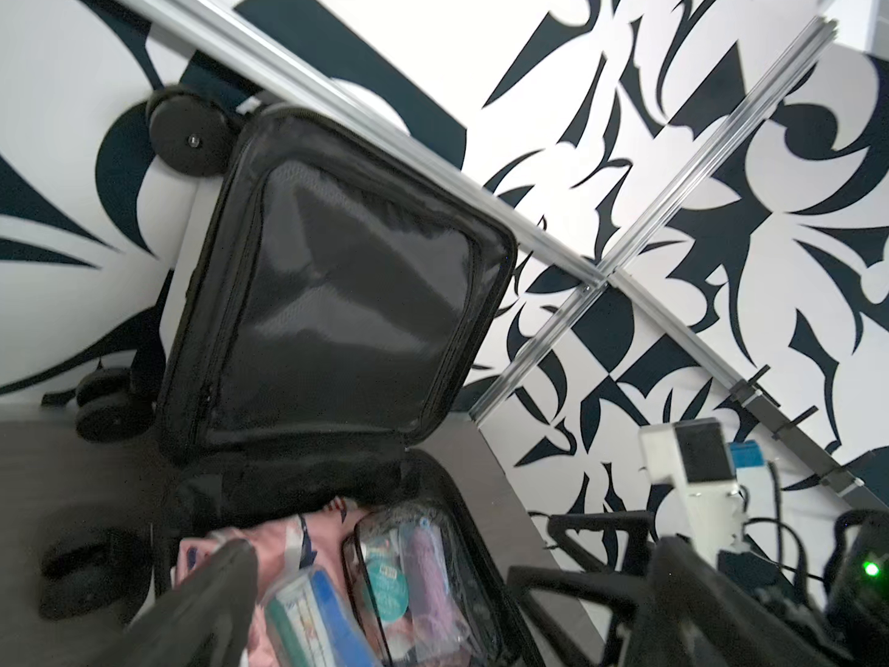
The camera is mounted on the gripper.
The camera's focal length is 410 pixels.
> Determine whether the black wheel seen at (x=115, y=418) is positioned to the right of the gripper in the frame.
no
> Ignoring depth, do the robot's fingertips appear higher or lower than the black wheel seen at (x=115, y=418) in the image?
lower
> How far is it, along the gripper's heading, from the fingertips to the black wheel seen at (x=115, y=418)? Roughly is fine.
approx. 25 cm
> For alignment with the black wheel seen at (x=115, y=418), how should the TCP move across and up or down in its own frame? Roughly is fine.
left 30 cm, down 15 cm
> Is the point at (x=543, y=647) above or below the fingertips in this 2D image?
below
